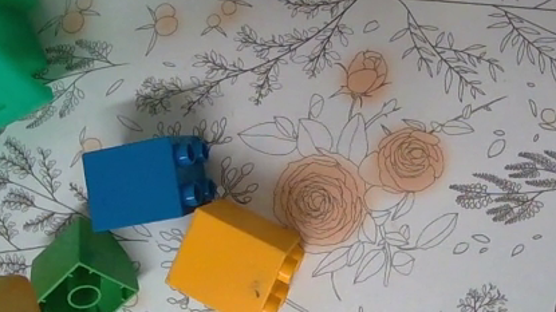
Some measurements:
Q: To close the gap between the yellow lego at (236, 264) and the blue lego at (146, 181) by moving only the yellow lego at (236, 264), which way should the arm slide it in the image, left or right?
A: left
Q: Filling the blank in 'the yellow lego at (236, 264) is to the ___ of the green lego at (83, 273)', which word makes it true, right or left?
A: right
Q: If a waterline drawn on the image rose steadily from its bottom edge, which of the green lego at (83, 273) or the blue lego at (146, 181) would it reach first?
A: the green lego
